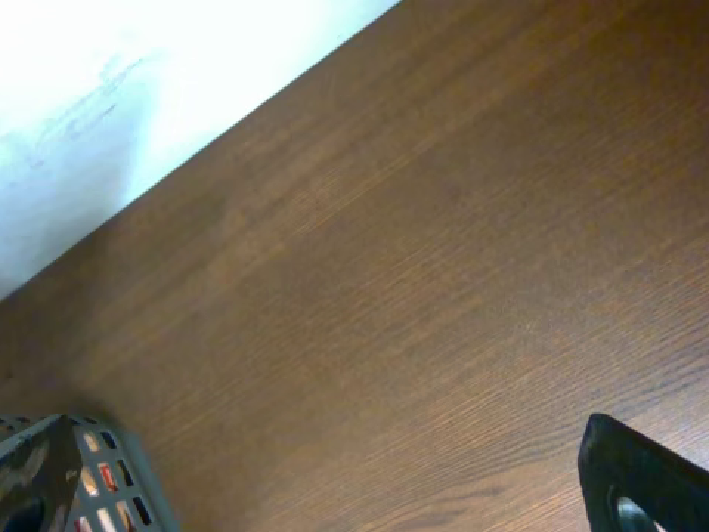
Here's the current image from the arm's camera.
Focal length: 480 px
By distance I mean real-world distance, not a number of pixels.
the point at <448, 358>–the point at <705, 124> distance	28 cm
depth at the point at <387, 291>	43 cm
distance from camera to the point at <313, 324>	44 cm
straight-line distance the point at <519, 413> to the point at <313, 324>	19 cm
larger camera distance the point at <519, 413> or the point at <195, 325>	The point at <195, 325>
measured depth of the point at <705, 124>	39 cm
depth reading for the point at <393, 249>	43 cm
